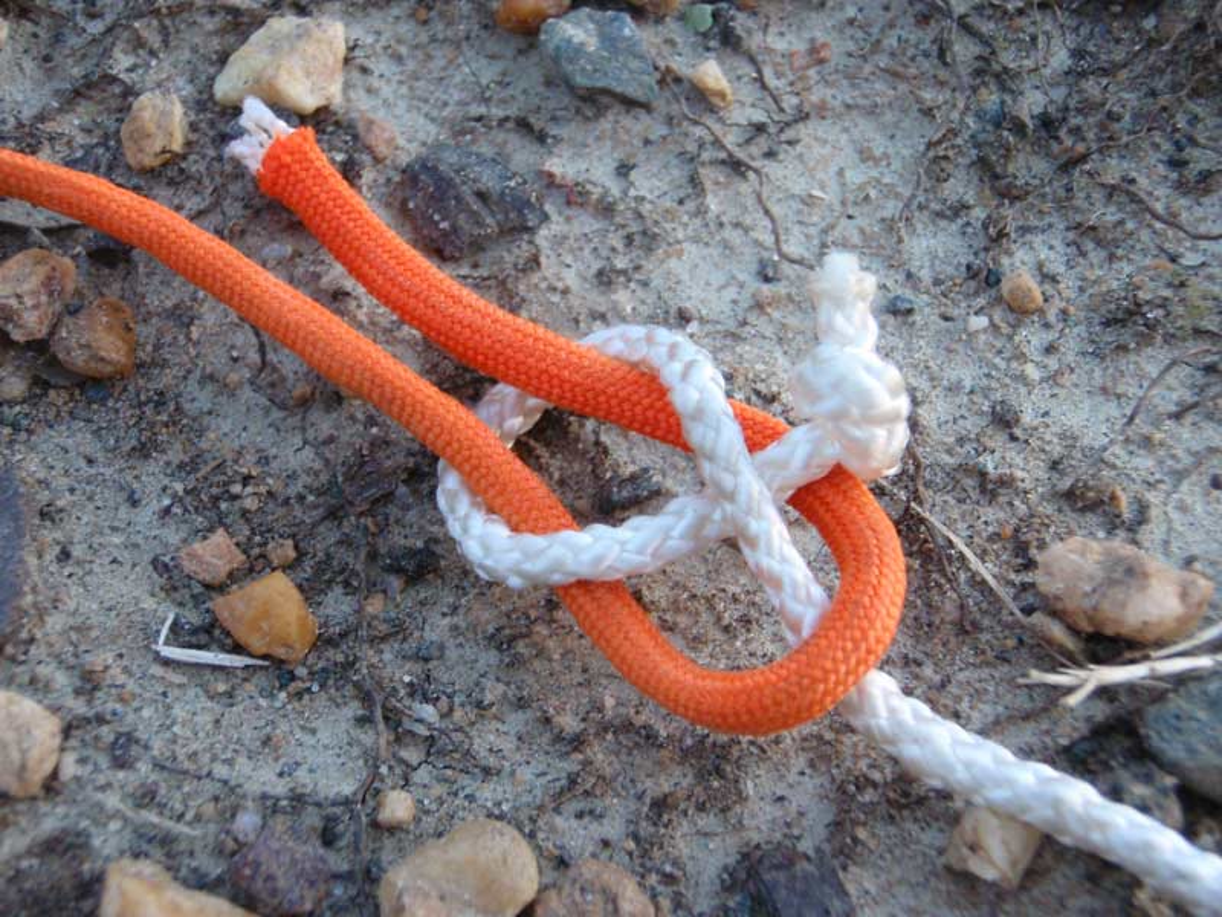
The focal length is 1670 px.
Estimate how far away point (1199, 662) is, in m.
0.190
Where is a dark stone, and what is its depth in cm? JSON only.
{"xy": [466, 200], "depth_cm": 22.6}
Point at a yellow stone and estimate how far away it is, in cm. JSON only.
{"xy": [287, 66], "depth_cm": 23.3}
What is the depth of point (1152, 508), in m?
0.209
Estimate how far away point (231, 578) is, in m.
0.206
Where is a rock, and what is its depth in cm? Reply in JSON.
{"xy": [1120, 590], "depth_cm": 19.4}
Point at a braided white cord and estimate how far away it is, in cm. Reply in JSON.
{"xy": [721, 457], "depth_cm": 18.9}
